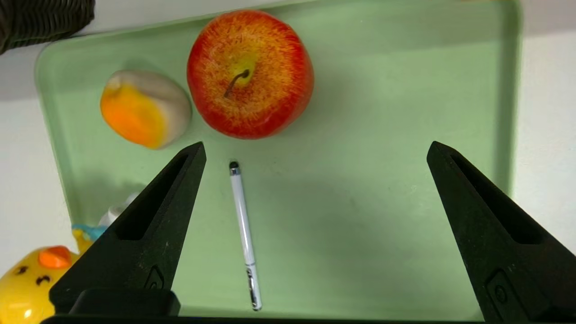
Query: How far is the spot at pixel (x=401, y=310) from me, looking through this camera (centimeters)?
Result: around 24.2 cm
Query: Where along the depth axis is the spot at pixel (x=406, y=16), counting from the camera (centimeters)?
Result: around 19.8 cm
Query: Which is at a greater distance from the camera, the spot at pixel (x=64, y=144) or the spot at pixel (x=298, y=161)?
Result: the spot at pixel (x=64, y=144)
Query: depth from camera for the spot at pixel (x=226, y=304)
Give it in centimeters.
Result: around 27.8 cm
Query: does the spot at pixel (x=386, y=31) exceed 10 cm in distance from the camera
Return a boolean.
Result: true
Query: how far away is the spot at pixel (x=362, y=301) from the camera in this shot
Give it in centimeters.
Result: around 24.8 cm
